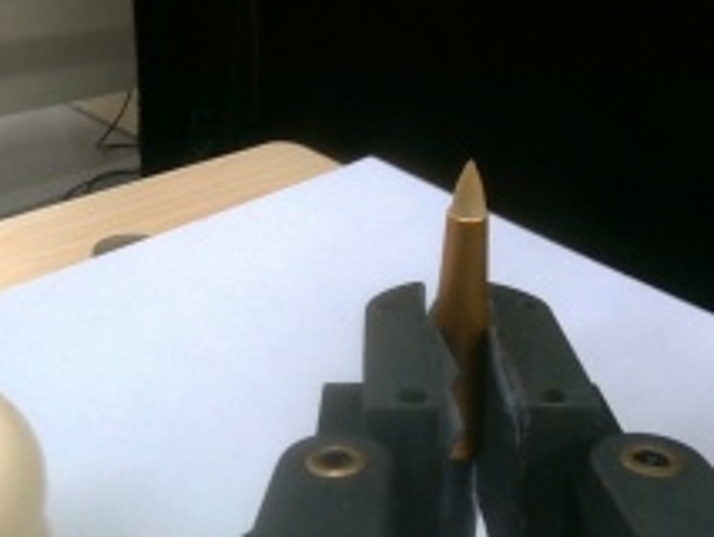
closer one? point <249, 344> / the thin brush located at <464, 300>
The thin brush located at <464, 300> is closer.
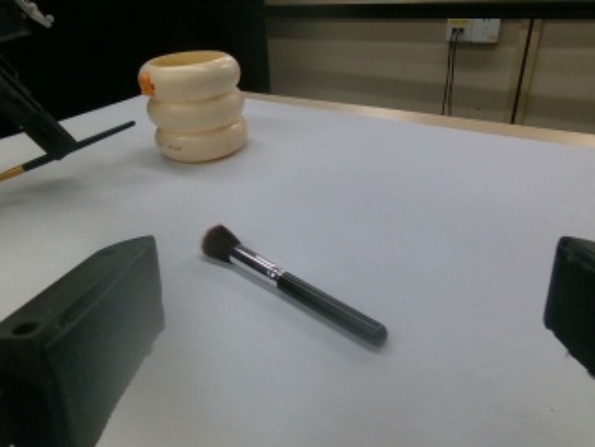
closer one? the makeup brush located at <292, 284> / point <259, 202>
The makeup brush located at <292, 284> is closer.
